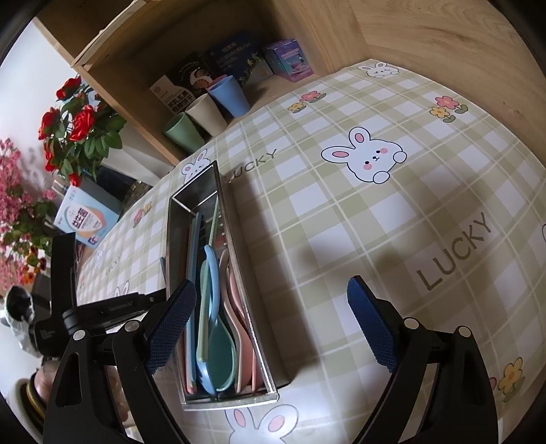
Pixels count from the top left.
camera depth of pixel (351, 325) (inches)	5
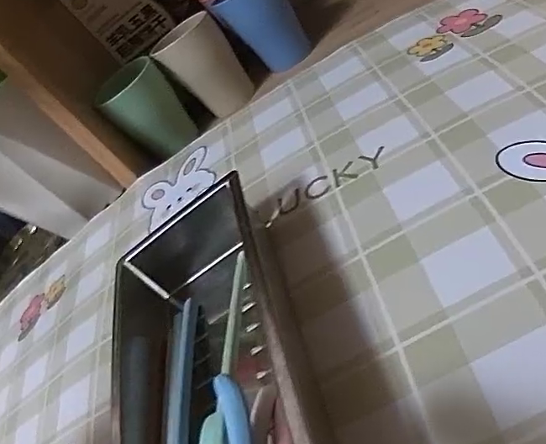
camera depth of pixel (304, 409) (inches)	7
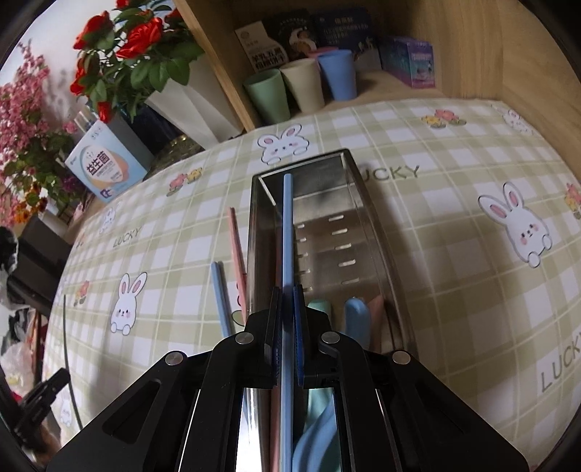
camera depth of pixel (435, 295) (inches)	5
